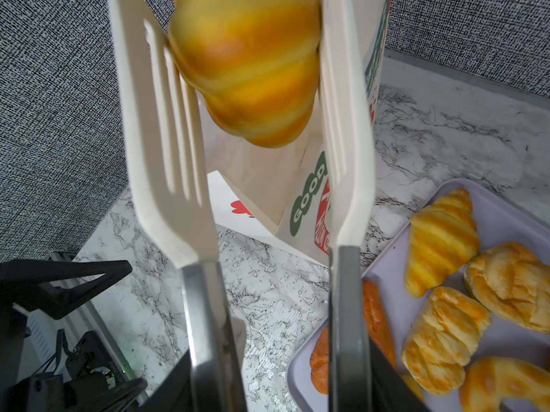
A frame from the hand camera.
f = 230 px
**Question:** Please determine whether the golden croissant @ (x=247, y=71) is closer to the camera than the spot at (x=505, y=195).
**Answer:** yes

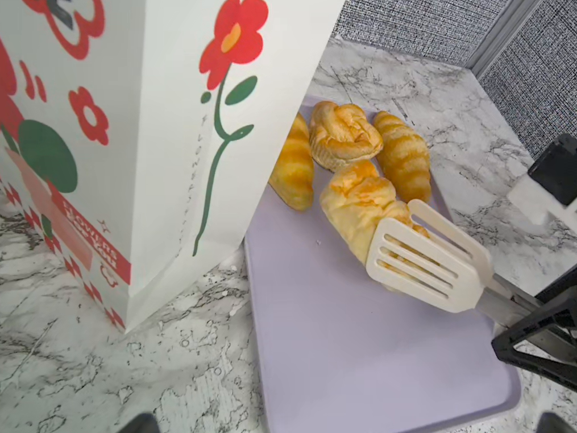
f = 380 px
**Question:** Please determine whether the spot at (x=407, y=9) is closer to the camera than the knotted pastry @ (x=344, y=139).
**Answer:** no

